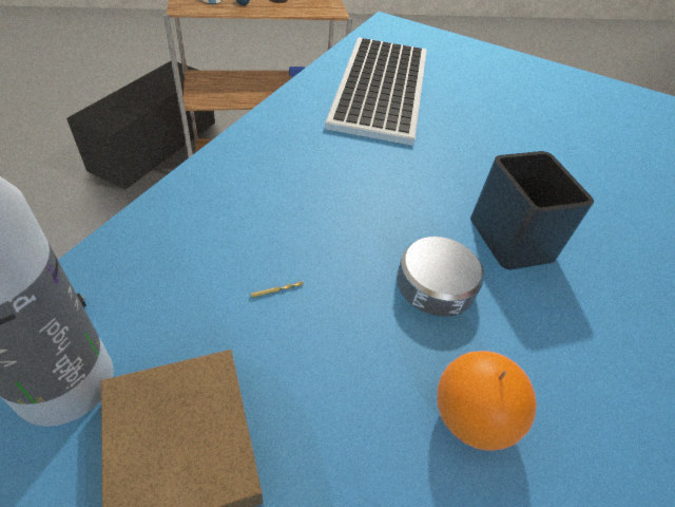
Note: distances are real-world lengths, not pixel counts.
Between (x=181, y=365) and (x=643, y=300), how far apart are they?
48.1 centimetres

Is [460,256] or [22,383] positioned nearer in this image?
[22,383]

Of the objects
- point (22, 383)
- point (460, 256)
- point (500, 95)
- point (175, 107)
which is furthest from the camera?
point (175, 107)

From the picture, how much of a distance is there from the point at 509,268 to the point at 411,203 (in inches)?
5.60

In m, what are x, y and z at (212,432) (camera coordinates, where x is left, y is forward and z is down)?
(0.093, 0.346, 0.133)

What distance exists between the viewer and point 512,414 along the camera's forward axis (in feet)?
1.108

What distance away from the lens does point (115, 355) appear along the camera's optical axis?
16.10 inches

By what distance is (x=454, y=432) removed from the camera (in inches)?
14.25

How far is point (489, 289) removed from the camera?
0.498m

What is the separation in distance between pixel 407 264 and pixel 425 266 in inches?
0.71

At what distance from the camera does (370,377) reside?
0.417 metres

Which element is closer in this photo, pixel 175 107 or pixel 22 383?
pixel 22 383

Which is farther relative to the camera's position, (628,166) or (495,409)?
(628,166)

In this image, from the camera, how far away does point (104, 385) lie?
1.190 feet

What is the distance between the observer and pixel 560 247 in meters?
0.514

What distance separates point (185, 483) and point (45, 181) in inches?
66.19

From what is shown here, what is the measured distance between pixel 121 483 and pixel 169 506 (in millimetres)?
38

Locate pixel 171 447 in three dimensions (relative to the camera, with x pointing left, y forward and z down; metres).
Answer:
(0.120, 0.336, 0.140)

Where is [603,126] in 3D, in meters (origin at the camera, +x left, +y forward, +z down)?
(-0.432, 0.754, -0.206)

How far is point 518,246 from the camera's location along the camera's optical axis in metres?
0.494

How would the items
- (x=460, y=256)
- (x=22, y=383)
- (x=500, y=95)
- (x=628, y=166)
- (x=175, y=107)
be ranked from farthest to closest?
(x=175, y=107) > (x=500, y=95) > (x=628, y=166) > (x=460, y=256) > (x=22, y=383)

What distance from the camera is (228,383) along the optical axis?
1.221 ft

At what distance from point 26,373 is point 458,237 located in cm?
43.5
